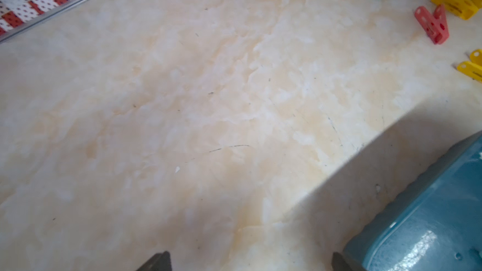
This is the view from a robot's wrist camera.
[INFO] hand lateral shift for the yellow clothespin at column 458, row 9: Right: 28.8 centimeters.
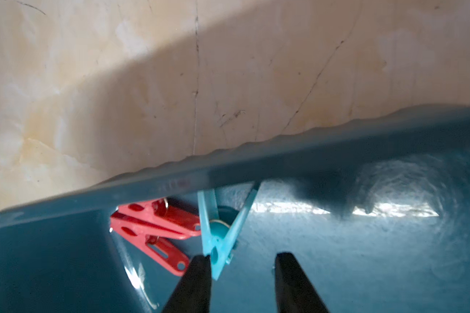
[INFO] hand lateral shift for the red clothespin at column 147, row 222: Left: 5.5 centimeters.
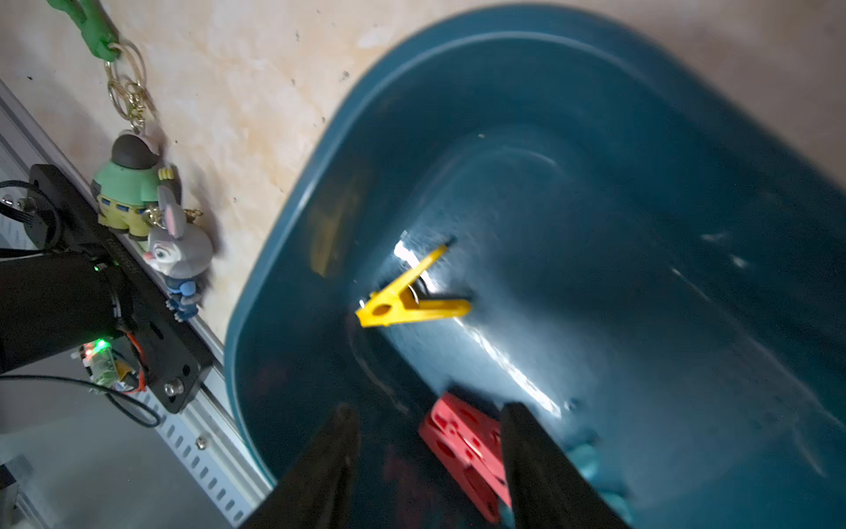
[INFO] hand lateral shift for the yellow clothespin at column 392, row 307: Left: 1.6 centimeters.
